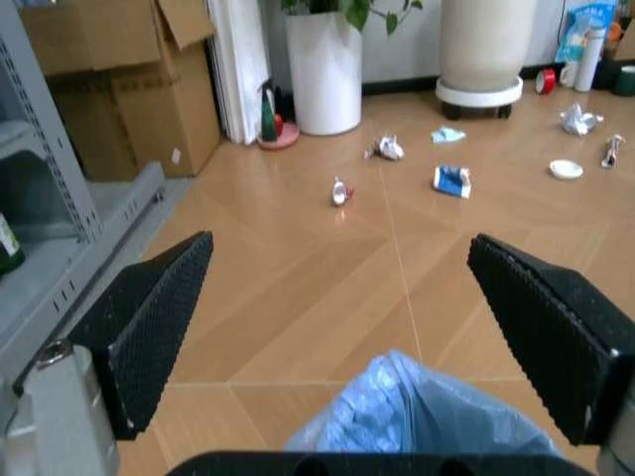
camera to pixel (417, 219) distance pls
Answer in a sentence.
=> The z-distance from the camera to pixel (417, 219) is 0.986 metres.
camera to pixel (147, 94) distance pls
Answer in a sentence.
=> The z-distance from the camera to pixel (147, 94) is 1.241 metres.
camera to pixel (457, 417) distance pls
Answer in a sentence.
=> The z-distance from the camera to pixel (457, 417) is 0.314 metres.
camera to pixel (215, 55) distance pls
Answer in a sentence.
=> The z-distance from the camera to pixel (215, 55) is 1.439 metres.
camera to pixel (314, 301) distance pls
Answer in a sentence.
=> The z-distance from the camera to pixel (314, 301) is 0.777 metres.
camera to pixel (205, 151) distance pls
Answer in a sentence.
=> The z-distance from the camera to pixel (205, 151) is 1.471 metres.
